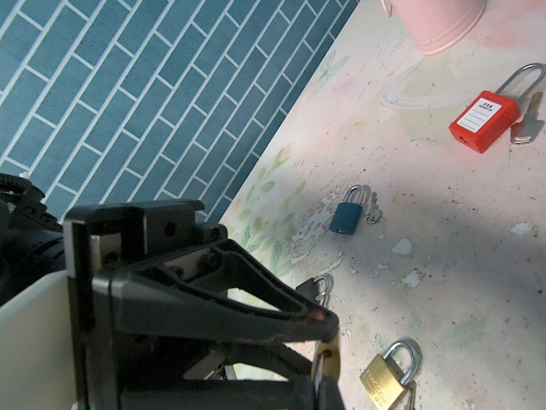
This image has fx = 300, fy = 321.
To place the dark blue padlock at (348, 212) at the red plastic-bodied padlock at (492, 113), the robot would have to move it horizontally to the right in the image.
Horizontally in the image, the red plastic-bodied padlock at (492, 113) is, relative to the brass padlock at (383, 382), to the right.
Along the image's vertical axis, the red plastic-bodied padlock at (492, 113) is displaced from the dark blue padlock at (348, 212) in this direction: up.
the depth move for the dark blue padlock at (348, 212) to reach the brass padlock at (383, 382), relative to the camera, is closer
